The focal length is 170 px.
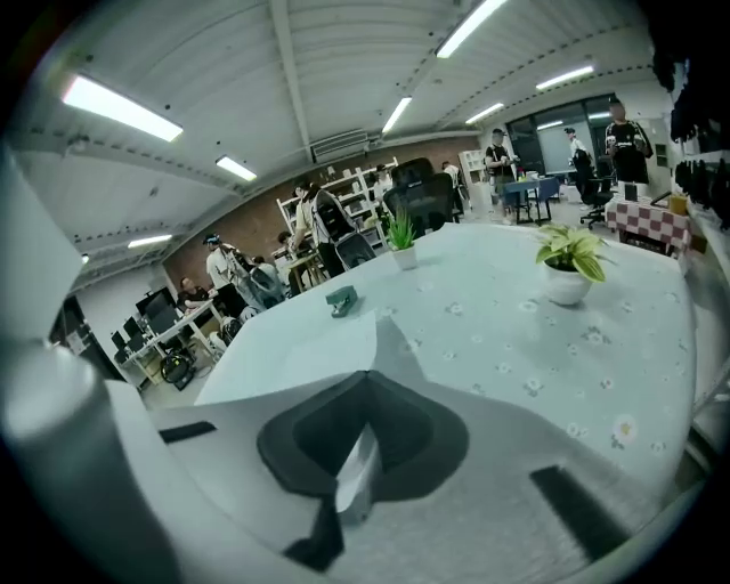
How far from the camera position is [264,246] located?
4.207 m

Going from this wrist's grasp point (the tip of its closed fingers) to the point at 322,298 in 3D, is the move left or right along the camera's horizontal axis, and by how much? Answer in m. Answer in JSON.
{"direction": "left", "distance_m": 0.101}

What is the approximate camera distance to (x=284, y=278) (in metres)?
4.084

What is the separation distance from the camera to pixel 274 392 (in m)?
0.176

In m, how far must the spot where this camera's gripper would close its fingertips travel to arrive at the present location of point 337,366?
0.095

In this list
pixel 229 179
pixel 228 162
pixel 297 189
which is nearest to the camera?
pixel 297 189

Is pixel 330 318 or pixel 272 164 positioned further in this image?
pixel 272 164

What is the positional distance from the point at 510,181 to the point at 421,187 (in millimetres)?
2597

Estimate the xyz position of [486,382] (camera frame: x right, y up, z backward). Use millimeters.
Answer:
(97, -77, -112)

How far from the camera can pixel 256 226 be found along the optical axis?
4031mm

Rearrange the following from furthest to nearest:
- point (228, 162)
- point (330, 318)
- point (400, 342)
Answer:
point (228, 162) > point (330, 318) > point (400, 342)

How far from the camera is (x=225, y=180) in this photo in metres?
2.777

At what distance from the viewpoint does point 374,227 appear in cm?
419.1

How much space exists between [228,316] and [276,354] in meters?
2.810

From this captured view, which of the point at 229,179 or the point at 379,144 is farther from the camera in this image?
the point at 379,144

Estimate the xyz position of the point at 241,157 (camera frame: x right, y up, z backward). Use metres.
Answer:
(-2.399, 2.466, -2.381)

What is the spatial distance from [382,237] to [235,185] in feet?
12.739

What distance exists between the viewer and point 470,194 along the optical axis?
465.3cm

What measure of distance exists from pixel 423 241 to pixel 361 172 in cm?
410.1

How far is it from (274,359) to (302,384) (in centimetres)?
10.0

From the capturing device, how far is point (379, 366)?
170 mm

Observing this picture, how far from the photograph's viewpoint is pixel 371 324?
24.2cm

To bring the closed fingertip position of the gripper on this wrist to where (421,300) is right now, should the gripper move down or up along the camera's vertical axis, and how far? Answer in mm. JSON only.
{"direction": "up", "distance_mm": 33}

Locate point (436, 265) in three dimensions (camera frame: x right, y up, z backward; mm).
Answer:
(143, 45, -337)

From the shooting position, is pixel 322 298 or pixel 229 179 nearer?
pixel 322 298

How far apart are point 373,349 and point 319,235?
1422mm

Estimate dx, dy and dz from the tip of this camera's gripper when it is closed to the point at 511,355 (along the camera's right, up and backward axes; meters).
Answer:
(0.135, -0.008, -0.013)
